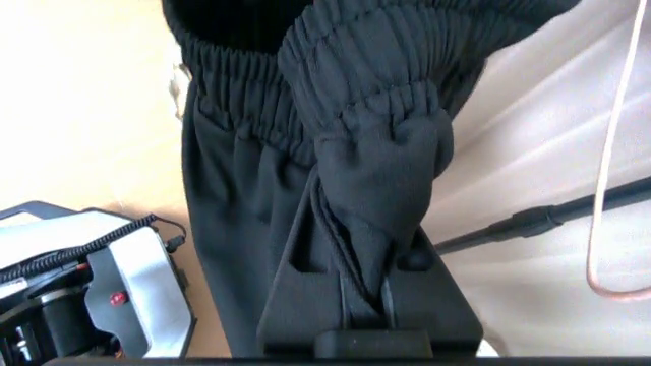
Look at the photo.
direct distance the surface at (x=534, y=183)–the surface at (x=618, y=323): 34.5 centimeters
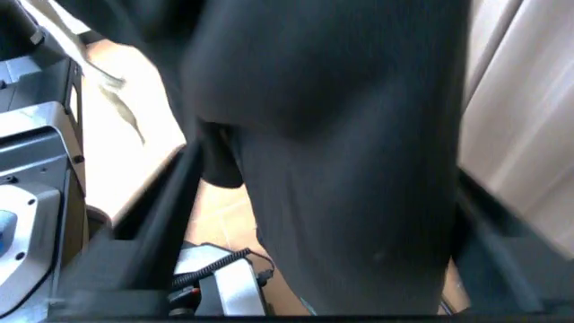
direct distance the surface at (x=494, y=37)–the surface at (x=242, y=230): 93.2 centimeters
